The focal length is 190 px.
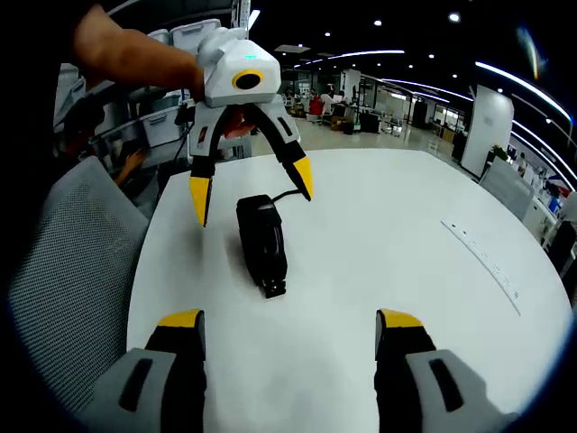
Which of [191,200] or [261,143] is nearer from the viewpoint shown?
[191,200]

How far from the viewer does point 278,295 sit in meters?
0.201

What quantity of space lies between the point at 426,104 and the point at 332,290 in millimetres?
6608

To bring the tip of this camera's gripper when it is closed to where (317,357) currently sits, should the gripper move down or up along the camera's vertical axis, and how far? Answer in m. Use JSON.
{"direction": "down", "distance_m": 0.066}

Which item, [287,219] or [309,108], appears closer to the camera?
[287,219]

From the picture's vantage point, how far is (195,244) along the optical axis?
0.263 meters

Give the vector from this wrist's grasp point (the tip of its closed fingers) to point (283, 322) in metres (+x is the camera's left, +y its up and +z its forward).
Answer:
(0.012, -0.041, 0.053)

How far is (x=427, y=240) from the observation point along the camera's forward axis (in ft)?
0.889

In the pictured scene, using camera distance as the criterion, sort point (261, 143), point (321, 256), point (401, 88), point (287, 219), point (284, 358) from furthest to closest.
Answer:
1. point (401, 88)
2. point (261, 143)
3. point (287, 219)
4. point (321, 256)
5. point (284, 358)

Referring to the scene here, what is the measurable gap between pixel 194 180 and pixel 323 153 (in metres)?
0.492

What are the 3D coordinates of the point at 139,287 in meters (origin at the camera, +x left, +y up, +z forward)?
(0.213, -0.090, 0.192)

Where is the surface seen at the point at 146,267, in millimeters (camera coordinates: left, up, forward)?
(218, -67, 220)

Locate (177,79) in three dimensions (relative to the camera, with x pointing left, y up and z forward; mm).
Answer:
(154, 192, 166)

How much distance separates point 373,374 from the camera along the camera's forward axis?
127mm

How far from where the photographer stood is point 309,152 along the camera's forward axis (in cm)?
59.2

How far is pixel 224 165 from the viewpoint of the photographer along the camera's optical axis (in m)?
0.505

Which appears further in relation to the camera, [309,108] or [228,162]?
[309,108]

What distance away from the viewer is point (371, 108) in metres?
4.226

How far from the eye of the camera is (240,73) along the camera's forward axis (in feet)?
0.407

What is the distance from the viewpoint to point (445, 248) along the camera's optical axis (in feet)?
0.834

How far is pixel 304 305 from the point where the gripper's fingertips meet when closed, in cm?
7.5

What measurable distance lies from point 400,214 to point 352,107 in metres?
4.630

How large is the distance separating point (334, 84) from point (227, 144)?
555.1 cm

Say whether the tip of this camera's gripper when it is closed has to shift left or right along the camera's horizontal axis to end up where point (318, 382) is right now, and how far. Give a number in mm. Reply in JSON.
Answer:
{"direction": "right", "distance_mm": 21}

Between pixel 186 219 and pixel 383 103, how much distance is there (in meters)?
5.970

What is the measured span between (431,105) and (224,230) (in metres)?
6.635

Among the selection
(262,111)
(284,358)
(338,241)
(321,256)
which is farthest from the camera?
(338,241)
